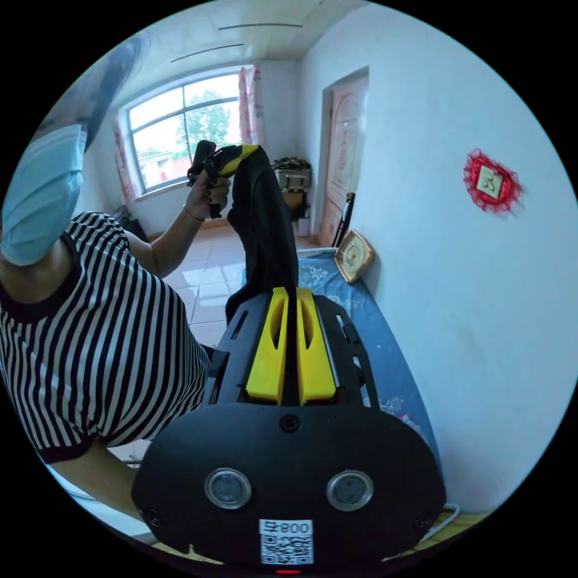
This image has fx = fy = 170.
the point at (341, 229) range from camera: 1.48 m
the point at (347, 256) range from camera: 1.34 m
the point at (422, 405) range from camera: 0.65 m
